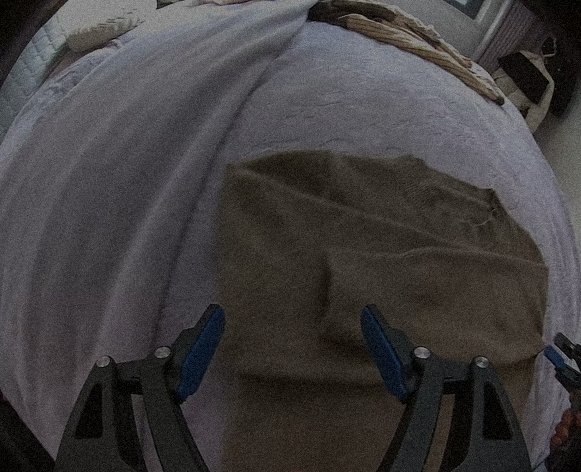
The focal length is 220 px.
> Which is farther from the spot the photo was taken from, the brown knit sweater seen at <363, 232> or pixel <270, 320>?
the brown knit sweater seen at <363, 232>
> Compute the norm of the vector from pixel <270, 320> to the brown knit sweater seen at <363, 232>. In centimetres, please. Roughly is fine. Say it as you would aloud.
ten centimetres
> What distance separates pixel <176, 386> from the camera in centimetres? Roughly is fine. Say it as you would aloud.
six centimetres
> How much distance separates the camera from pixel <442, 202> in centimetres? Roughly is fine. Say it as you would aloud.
twenty-one centimetres
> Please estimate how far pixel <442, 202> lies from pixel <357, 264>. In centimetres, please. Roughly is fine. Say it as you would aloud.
fourteen centimetres
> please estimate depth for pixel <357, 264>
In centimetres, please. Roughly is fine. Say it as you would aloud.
seventeen centimetres
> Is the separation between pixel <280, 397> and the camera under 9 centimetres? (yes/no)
no
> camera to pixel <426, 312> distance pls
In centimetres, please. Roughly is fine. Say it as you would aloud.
sixteen centimetres
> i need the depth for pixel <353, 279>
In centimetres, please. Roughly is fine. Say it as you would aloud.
sixteen centimetres
